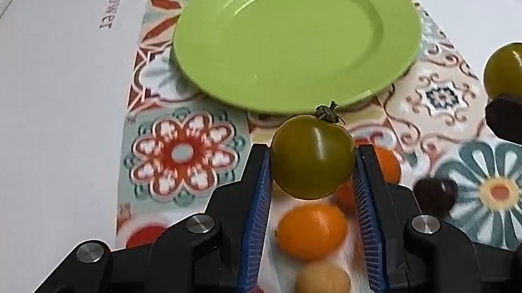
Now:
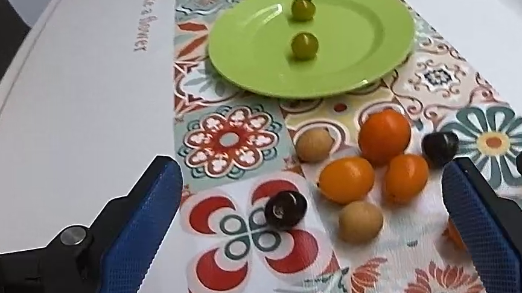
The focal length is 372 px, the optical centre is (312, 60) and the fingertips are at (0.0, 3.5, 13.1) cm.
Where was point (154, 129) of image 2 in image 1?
[102, 128]
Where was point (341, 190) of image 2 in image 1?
[304, 244]
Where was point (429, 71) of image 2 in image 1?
[432, 88]
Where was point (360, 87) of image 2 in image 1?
[347, 102]
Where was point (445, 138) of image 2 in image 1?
[442, 186]
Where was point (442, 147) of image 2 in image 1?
[438, 197]
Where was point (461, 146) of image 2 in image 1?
[460, 194]
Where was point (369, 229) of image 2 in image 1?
out of view
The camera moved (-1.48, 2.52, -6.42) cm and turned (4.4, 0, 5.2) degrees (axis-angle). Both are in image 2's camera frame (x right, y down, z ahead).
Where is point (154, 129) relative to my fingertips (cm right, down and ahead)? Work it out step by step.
Match in image 1: (102, 128)
Lens distortion: too large to triangulate
Depth: about 31.8 cm
Right of the camera: about -14.6 cm
Down from the camera: about 6.4 cm
Offset = (right, down, depth) - fingertips = (-14.6, 6.4, 31.8) - (0.0, 3.5, 13.1) = (-14.6, 2.9, 18.7) cm
Between the fingers? no
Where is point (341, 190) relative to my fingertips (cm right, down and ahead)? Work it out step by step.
Match in image 1: (304, 244)
Lens distortion: too large to triangulate
Depth: about 23.2 cm
Right of the camera: about 1.9 cm
Down from the camera: about 8.5 cm
Offset = (right, down, depth) - fingertips = (1.9, 8.5, 23.2) - (0.0, 3.5, 13.1) = (1.9, 5.0, 10.1) cm
Between the fingers? no
